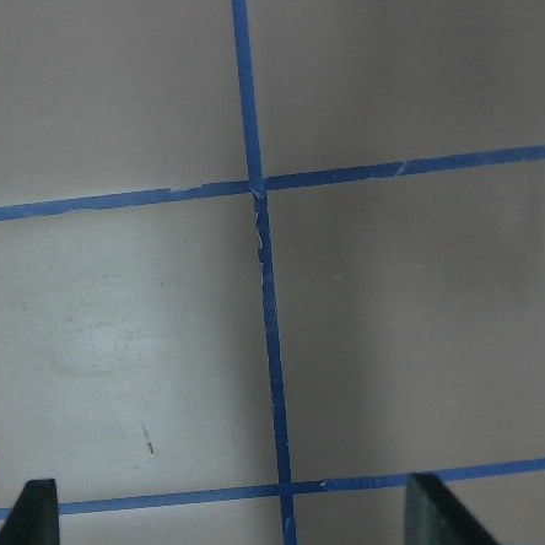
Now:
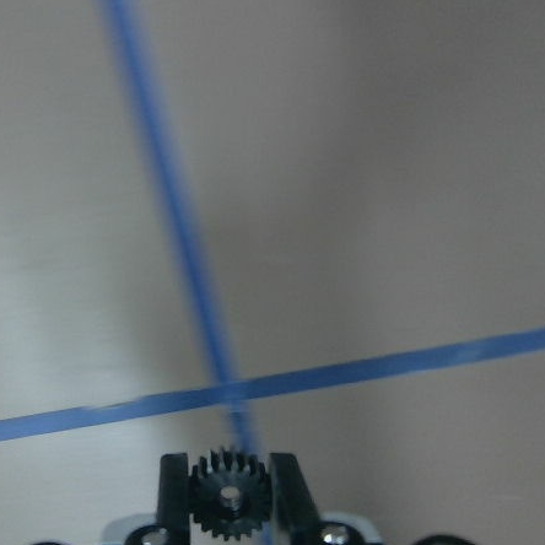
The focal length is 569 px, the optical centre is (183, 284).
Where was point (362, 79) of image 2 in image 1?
[420, 8]
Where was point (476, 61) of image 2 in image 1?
[482, 6]
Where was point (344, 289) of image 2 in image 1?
[398, 129]
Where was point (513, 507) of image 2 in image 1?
[487, 283]
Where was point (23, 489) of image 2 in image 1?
[187, 240]
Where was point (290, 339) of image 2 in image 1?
[363, 157]
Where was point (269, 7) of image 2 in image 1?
out of view
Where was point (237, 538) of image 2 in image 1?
on the gripper
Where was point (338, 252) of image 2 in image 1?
[397, 106]
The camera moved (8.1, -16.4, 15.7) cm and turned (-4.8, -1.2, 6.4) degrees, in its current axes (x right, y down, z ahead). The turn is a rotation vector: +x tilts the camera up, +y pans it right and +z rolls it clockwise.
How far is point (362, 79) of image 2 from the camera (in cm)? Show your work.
Same point in image 1: (420, 8)
Lens distortion: small
Without the rotation = (420, 8) rotated by (4.8, 1.2, -6.4) degrees = (409, -84)
Parallax in y = -84 - 79 = -163 px
Pixels from centre = -84 - 284 = -368 px
Depth = (focal length × move down - pixels from centre × move ahead) / parallax = (569 × (-16.4) - (-368) × 15.7) / (-163) = (-9331.6 - (-5777.6)) / (-163) = -3554 / (-163) = 21.8 cm
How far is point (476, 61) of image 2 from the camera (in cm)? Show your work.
Same point in image 1: (482, 6)
Lens distortion: small
Without the rotation = (482, 6) rotated by (4.8, 1.2, -6.4) degrees = (475, -94)
Parallax in y = -94 - 61 = -155 px
Pixels from centre = -94 - 284 = -378 px
Depth = (focal length × move down - pixels from centre × move ahead) / parallax = (569 × (-16.4) - (-378) × 15.7) / (-155) = (-9331.6 - (-5934.6)) / (-155) = -3397 / (-155) = 21.9 cm
